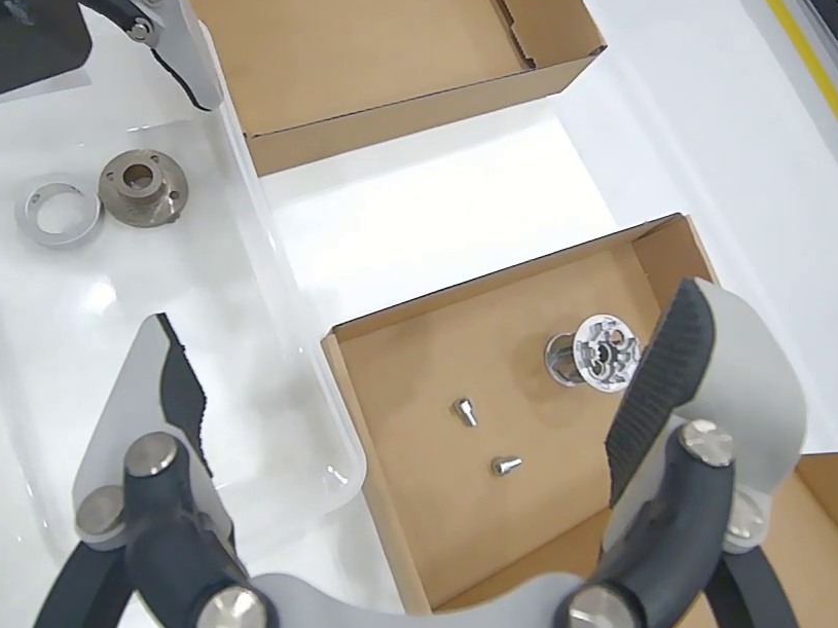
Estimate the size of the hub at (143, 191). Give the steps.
True size ≈ 5.3 cm
Opposite edges: (143, 149), (143, 227)
Apparent size = 227 − 149 = 78 px
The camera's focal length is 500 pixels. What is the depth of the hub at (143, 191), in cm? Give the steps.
Depth = focal length × true size ÷ apparent size = 500 × 5.3 ÷ 78 = 34.0 cm
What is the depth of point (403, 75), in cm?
43.3
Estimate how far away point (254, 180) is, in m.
0.283
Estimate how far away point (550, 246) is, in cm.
44.0
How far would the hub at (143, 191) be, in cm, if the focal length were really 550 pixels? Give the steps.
Depth = focal length × true size ÷ apparent size = 550 × 5.3 ÷ 78 = 37.4 cm
